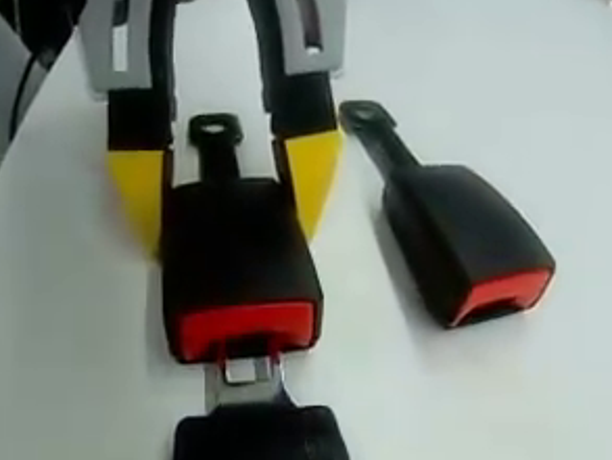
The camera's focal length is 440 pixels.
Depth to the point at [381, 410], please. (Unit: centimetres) 14.0 cm
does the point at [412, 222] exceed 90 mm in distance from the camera Yep
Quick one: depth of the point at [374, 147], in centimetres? 23.1 cm
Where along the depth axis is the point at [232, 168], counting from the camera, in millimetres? 202 mm
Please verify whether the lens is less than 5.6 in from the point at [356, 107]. Nope
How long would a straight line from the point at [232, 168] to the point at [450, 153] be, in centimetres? 12.7 cm
